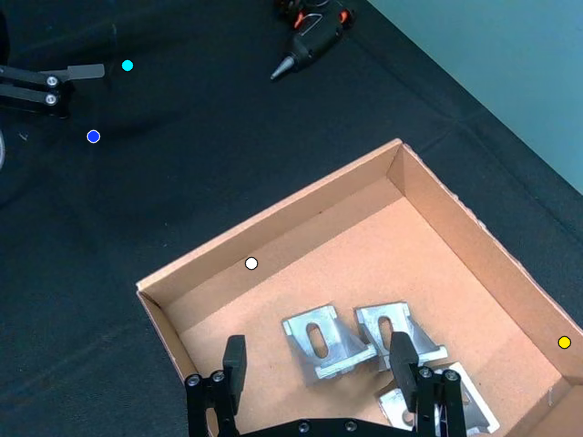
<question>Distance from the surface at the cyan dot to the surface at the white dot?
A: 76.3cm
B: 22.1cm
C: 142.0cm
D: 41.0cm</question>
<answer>B</answer>
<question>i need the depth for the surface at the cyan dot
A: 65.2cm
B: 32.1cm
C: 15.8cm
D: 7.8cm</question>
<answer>B</answer>
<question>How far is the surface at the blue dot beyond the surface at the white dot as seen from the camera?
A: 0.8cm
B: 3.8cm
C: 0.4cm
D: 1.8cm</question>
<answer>B</answer>
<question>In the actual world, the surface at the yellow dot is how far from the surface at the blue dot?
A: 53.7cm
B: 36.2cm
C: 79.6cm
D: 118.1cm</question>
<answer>B</answer>
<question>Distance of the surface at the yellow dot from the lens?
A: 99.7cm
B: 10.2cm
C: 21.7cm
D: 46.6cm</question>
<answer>C</answer>
